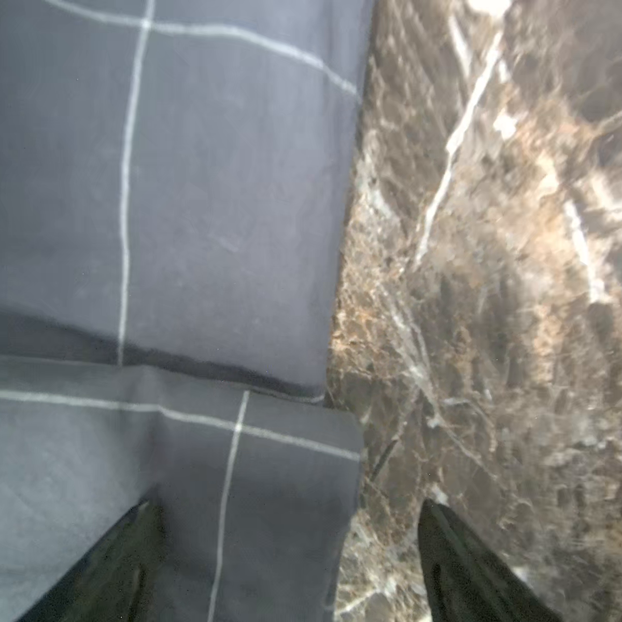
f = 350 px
To aim the arm at the fabric at (70,178), jog it 5.7 centimeters to the left and 7.8 centimeters up.
Depth-wise, along the approach, the fabric at (70,178) lies in front of the fingers by 3.3 centimeters.
